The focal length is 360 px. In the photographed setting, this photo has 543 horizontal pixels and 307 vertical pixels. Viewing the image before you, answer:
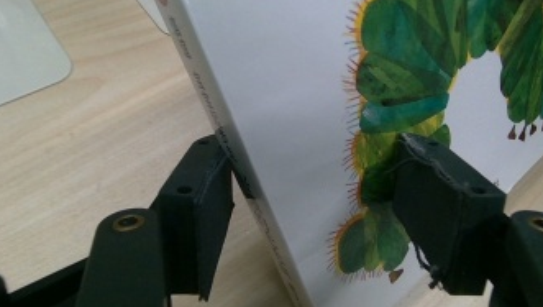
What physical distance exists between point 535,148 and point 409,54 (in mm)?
120

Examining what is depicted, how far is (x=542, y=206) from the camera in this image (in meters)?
0.168

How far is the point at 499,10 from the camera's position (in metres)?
0.110

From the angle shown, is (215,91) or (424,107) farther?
(424,107)

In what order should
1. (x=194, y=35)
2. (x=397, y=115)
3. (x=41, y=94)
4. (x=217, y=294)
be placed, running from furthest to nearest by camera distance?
(x=41, y=94) > (x=217, y=294) > (x=397, y=115) > (x=194, y=35)

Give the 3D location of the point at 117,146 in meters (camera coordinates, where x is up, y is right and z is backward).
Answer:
(0.003, -0.066, -0.154)

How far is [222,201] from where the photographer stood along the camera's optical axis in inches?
3.39

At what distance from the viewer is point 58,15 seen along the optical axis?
0.185m

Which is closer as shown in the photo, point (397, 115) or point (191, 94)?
point (397, 115)

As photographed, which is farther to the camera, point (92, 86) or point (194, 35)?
point (92, 86)

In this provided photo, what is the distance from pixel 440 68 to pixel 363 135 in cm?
3.3

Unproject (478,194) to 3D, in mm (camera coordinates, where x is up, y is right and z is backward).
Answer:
(-8, 41, -68)

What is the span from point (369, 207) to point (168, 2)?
69 millimetres

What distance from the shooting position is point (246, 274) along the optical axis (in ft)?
0.443

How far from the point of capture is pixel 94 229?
0.449 ft

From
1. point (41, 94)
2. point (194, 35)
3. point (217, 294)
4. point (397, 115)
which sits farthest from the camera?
point (41, 94)

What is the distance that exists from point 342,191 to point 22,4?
0.646ft

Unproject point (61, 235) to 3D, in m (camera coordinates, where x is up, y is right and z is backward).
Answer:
(-0.030, -0.077, -0.134)

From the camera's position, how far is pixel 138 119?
162mm

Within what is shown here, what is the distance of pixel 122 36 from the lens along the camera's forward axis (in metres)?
0.184

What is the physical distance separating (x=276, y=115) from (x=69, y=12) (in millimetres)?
168

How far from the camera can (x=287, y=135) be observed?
0.259 ft
